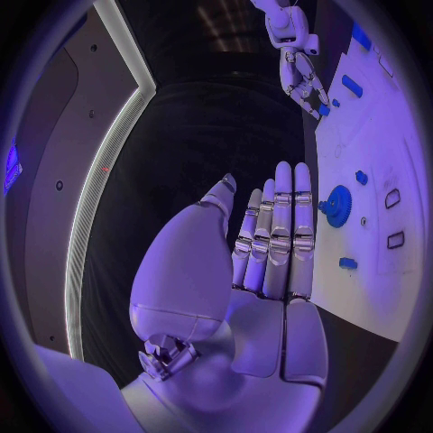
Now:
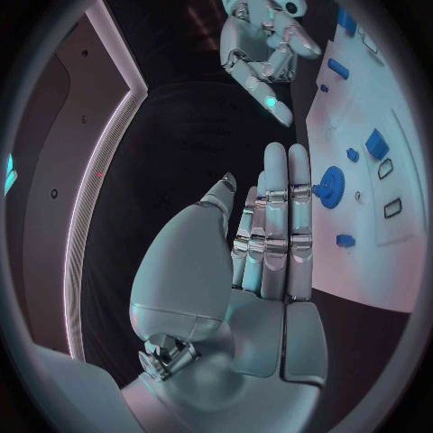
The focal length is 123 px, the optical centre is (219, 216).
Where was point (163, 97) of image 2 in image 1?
[171, 96]
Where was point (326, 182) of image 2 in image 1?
[333, 201]
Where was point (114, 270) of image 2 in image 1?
[115, 265]
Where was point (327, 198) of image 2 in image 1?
[334, 217]
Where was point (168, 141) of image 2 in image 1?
[175, 141]
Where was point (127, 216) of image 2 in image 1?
[131, 213]
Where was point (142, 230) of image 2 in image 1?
[146, 229]
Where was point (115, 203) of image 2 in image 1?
[119, 199]
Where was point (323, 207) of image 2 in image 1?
[329, 226]
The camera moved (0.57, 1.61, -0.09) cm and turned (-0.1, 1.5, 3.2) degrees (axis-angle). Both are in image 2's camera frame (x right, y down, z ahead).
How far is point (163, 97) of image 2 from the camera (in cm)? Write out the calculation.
In image 1: (171, 96)
Lens distortion: too large to triangulate
Depth ≈ 88.5 cm
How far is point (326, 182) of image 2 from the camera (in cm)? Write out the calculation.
In image 1: (333, 201)
Lens distortion: too large to triangulate
Depth ≈ 17.1 cm
